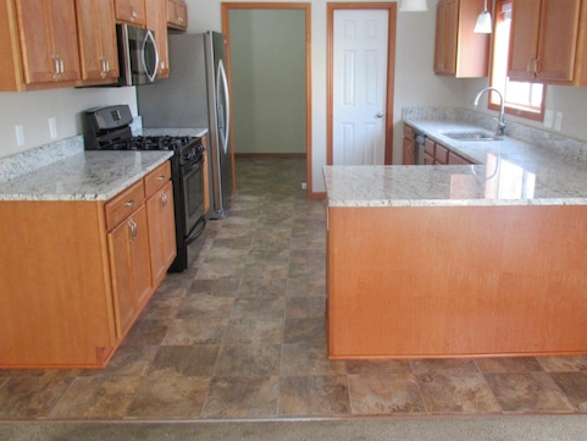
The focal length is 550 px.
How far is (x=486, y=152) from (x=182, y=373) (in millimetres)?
2500

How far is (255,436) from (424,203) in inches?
49.5

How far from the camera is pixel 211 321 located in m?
3.38

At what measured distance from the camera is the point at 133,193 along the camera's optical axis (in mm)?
3122

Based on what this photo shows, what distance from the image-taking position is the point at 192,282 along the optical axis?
3.98 metres

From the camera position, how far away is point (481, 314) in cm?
279

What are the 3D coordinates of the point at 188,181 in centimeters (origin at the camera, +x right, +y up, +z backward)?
(-81, 30, -428)

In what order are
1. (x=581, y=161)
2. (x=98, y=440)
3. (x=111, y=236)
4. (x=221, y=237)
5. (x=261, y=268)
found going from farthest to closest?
(x=221, y=237) > (x=261, y=268) > (x=581, y=161) > (x=111, y=236) > (x=98, y=440)

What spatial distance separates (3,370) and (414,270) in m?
2.13

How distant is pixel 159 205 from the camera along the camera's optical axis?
12.0 feet

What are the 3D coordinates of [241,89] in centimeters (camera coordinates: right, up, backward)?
(-82, 206, -868)

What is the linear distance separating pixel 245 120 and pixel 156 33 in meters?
4.22

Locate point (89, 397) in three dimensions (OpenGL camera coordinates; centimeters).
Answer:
(-94, -82, -261)

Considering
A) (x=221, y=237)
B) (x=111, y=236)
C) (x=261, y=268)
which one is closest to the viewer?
(x=111, y=236)

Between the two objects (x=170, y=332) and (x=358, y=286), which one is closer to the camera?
(x=358, y=286)

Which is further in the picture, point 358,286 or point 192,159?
point 192,159

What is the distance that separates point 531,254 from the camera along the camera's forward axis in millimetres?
2702

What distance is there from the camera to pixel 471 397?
252 cm

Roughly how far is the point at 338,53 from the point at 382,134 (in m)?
1.03

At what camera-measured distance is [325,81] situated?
6.01 m

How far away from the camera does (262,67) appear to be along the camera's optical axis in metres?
8.59

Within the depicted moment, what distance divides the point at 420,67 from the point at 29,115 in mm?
4113

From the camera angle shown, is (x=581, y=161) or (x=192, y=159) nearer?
(x=581, y=161)
